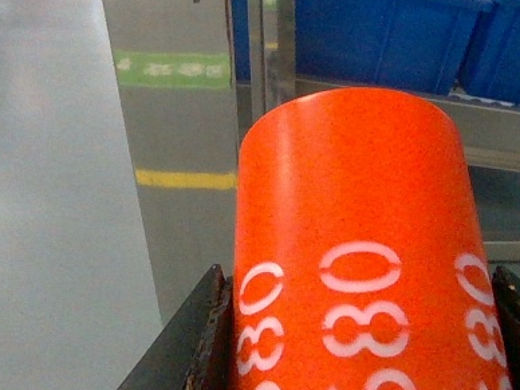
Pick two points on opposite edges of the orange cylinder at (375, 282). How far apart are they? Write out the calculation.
True size ≈ 3.9 cm
Edge pixels: (235, 282), (489, 282)
Size in the image = 489 − 235 = 254 px
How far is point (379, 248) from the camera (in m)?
0.075
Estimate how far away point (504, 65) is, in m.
0.853
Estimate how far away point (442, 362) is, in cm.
7.0
